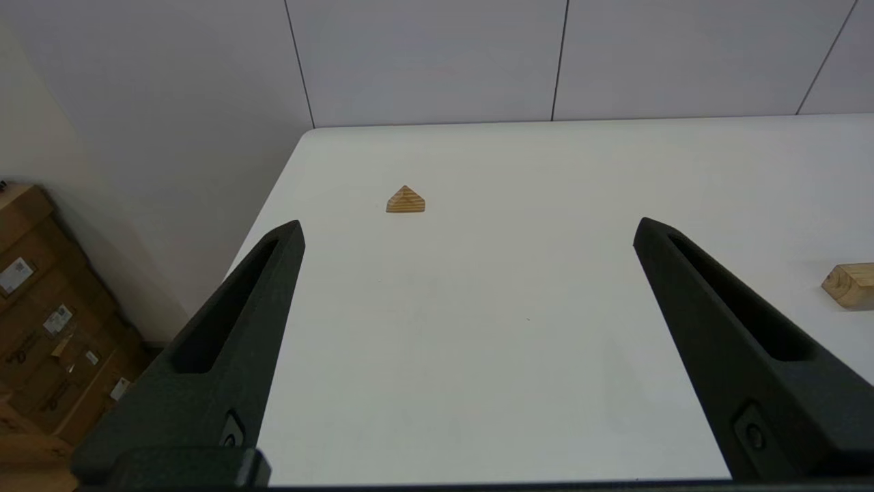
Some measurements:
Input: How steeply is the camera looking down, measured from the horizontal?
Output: ~40°
